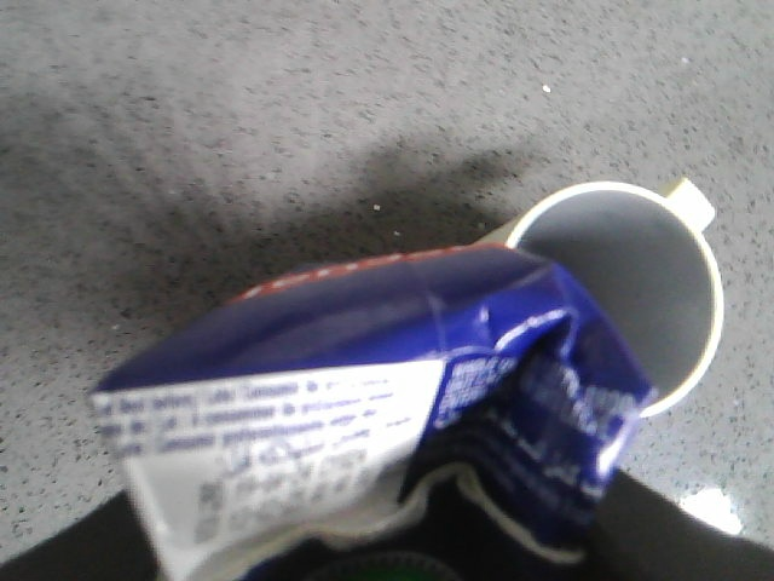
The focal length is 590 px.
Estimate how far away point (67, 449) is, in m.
0.266
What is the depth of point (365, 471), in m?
0.069
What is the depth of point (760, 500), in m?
0.306
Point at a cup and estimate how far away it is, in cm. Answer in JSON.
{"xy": [633, 242], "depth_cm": 24.8}
